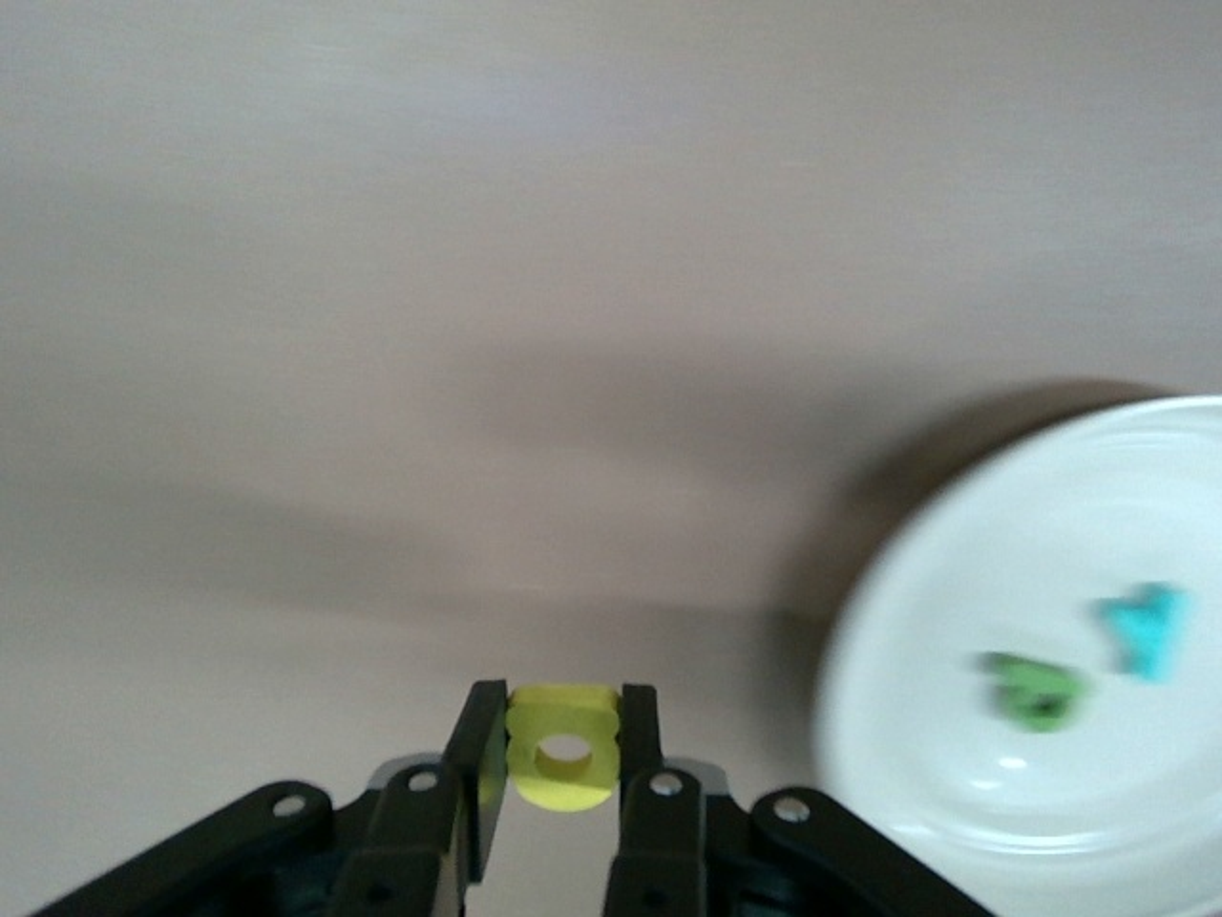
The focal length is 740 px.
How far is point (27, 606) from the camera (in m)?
0.24
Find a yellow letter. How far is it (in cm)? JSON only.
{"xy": [562, 747], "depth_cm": 15.7}
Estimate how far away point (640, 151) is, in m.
0.20
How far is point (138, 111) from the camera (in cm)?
19.3
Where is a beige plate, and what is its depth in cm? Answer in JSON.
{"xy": [955, 765], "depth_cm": 26.0}
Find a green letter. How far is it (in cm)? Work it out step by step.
Location: (1035, 692)
Edges: (1018, 724), (1038, 660)
Size in pixels = sqrt((1038 - 1018)^2 + (724 - 660)^2) = 67 px
True size ≈ 2.3 cm
Depth = focal length * true size / size in pixels = 740 * 2.3 / 67 = 25.4 cm
